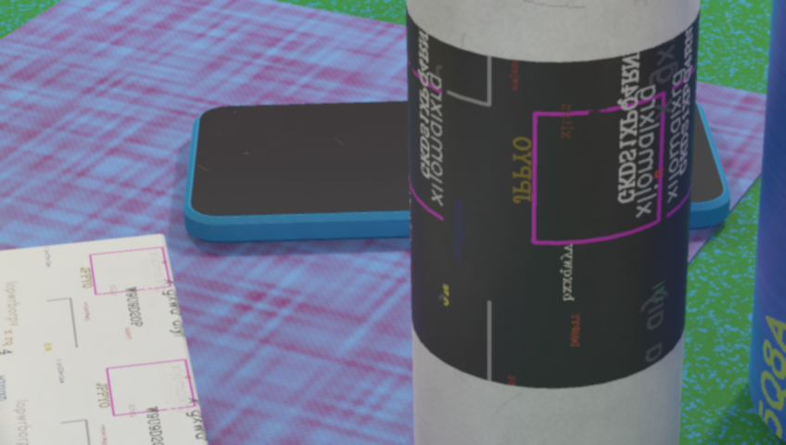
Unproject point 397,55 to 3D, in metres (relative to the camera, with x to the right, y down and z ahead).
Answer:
(0.001, -0.053, 0.733)

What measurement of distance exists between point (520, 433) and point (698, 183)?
0.531ft

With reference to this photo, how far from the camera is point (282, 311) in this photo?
1.957 ft

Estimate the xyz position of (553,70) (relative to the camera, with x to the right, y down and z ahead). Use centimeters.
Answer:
(3.1, -2.9, 45.3)

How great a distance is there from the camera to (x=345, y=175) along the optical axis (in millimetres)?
644

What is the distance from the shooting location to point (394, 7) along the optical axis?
76.9 centimetres

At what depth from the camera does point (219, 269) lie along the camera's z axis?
616 mm

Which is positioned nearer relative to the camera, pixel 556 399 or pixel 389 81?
pixel 556 399

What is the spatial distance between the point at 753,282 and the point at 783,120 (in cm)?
11.1

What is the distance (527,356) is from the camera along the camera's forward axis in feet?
1.591

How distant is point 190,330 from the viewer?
58.9cm

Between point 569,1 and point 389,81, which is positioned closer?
point 569,1

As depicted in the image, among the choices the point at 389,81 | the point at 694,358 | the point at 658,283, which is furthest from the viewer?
the point at 389,81

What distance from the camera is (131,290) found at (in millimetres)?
528

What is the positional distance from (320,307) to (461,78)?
149 mm

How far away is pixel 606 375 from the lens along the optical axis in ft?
1.603

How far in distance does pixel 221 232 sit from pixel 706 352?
136 mm

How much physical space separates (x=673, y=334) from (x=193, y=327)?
0.470ft

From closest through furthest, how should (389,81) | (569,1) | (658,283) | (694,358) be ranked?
(569,1) → (658,283) → (694,358) → (389,81)

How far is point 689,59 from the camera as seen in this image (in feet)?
1.542

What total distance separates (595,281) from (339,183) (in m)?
0.174

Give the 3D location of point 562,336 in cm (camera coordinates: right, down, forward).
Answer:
(3.5, 2.4, 48.2)
